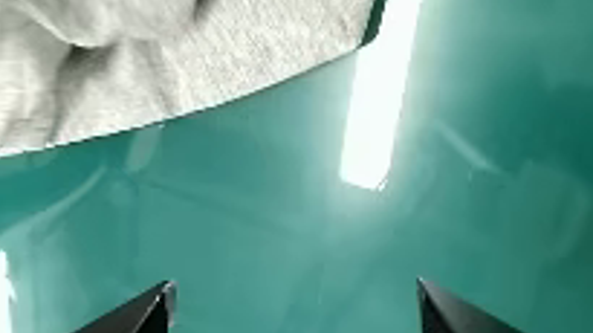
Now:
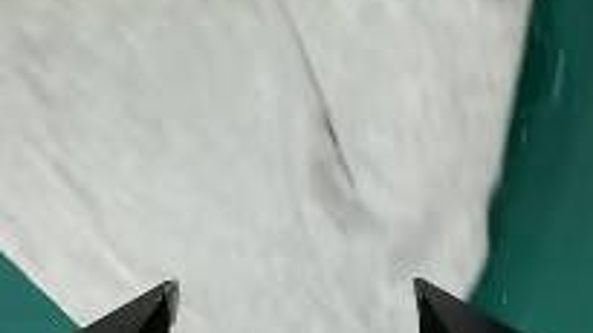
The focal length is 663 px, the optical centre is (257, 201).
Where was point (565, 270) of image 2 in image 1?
out of view
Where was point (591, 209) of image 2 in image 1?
out of view
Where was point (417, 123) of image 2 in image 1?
out of view
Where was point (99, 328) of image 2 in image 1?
on the gripper
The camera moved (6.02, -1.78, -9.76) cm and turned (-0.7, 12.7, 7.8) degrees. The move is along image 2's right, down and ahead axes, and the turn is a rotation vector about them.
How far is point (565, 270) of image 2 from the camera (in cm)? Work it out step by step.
Match in image 1: out of view, so can't triangulate
Estimated depth: about 28.3 cm
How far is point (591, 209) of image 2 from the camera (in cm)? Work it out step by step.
Match in image 1: out of view, so can't triangulate
Estimated depth: about 27.1 cm
